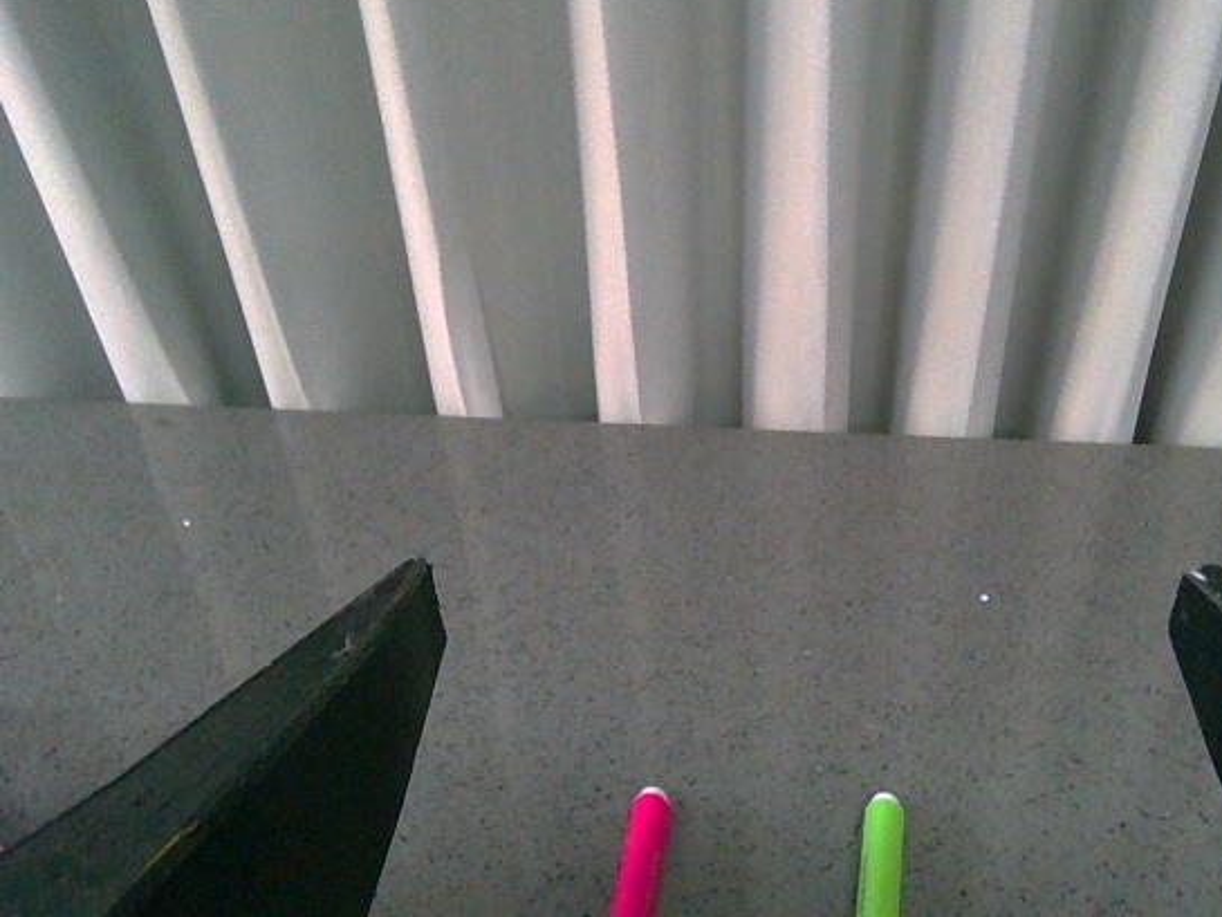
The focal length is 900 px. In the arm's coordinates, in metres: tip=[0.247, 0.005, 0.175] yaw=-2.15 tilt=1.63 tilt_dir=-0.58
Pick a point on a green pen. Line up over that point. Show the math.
Green pen: pixel (880, 853)
Where the gripper would land: below the image
Error right in the image ≈ 0.048 m
Error up in the image ≈ 0.150 m
Image right, in the arm's axes = (cos(yaw), sin(yaw)) = (cos(-2.15), sin(-2.15)) = (-0.547, -0.837)
Image up, in the arm's axes = (-sin(yaw), cos(yaw)) = (0.837, -0.547)
Move = error right * image right + error up * image up = 0.048 * (-0.547, -0.837) + 0.150 * (0.837, -0.547) = (0.099, -0.122) m
New position = tip + move = (0.247, 0.005) + (0.099, -0.122) = (0.346, -0.117) m
Length of the move = sqrt(0.099^2 + (-0.122)^2) = 0.157 m
Lined up before the move (within 0.02 m)? 0.157 >= 0.02, so no
